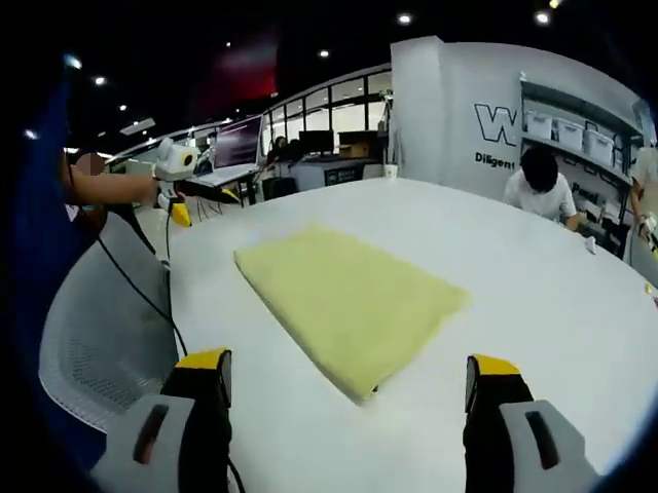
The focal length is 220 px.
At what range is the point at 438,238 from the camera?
0.290m

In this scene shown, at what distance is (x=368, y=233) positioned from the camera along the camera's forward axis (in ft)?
1.023

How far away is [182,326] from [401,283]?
247 millimetres

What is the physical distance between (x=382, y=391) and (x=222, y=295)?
0.199m

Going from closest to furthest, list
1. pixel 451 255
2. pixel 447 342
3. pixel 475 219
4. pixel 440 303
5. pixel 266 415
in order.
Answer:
pixel 266 415, pixel 447 342, pixel 440 303, pixel 451 255, pixel 475 219

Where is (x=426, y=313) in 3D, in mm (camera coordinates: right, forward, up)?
(81, 187, -53)

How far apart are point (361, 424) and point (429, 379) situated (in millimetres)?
61

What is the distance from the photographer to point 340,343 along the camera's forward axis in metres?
0.171

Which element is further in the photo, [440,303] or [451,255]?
[451,255]

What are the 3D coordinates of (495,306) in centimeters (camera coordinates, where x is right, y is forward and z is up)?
(16.3, 18.1, -5.2)

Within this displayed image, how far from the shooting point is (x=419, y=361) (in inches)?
5.91

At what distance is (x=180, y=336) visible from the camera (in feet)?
0.572

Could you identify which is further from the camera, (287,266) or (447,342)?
(287,266)

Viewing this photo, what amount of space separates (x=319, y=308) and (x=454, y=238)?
8.75 inches

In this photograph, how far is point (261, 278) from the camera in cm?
24.6

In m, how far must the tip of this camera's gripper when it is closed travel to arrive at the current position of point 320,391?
0.050

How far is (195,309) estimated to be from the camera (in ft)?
0.681

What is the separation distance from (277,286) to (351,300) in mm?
85

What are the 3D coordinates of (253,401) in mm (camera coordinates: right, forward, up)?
(-65, 128, -109)

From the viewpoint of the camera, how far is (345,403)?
0.128m

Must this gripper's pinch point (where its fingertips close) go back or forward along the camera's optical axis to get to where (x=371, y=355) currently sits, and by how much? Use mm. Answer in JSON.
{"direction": "forward", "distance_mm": 32}

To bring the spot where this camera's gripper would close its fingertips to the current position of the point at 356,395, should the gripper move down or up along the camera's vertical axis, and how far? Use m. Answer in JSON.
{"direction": "down", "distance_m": 0.044}

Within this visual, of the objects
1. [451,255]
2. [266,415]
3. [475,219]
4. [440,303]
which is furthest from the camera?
[475,219]

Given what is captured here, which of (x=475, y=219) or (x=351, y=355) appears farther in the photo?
(x=475, y=219)

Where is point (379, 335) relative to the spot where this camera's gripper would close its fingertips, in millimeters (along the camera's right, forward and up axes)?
(23, 47, -11)

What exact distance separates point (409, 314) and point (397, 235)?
0.466 feet

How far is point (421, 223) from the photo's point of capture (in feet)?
1.081
